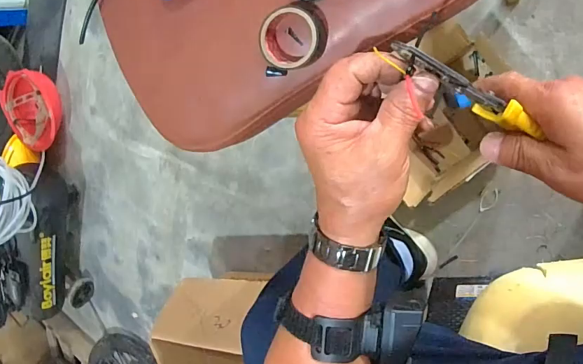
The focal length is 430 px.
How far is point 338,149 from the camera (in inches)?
10.27

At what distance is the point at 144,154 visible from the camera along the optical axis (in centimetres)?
103.4

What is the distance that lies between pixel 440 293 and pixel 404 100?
584mm

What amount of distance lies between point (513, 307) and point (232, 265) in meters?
0.692

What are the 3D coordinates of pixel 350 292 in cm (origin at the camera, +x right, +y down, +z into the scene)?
(4.0, 7.9, 30.0)

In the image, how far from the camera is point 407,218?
796 millimetres

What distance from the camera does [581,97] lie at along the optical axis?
20.1cm

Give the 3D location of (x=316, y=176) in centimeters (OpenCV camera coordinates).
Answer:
(1.6, -0.4, 27.5)

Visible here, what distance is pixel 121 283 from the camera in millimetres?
1255

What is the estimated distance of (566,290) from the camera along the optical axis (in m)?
0.461

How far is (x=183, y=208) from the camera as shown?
40.62 inches

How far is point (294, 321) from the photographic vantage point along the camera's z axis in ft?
1.052

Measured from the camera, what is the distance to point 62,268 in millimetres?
1256

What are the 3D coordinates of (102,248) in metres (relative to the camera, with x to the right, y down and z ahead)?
(-0.609, 0.200, 1.253)
